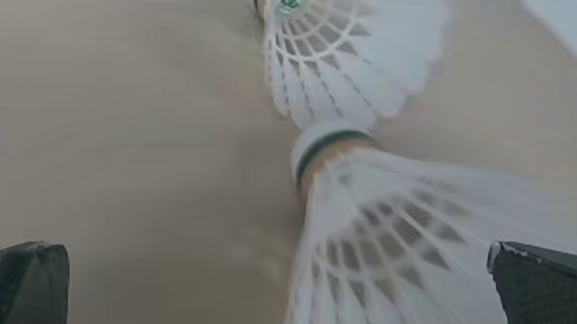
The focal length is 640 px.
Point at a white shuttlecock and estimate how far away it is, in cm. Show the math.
Position in the image: (355, 13)
Edge pixels: (264, 52), (447, 17)
Size in the image = √((447 − 264)² + (52 − 17)²) = 186 px
Real size ≈ 6.4 cm
Depth = focal length × real size ÷ size in the image = 640 × 6.4 ÷ 186 = 22.0 cm
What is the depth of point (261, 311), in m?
0.152
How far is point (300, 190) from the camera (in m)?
0.181
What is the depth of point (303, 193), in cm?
17.9
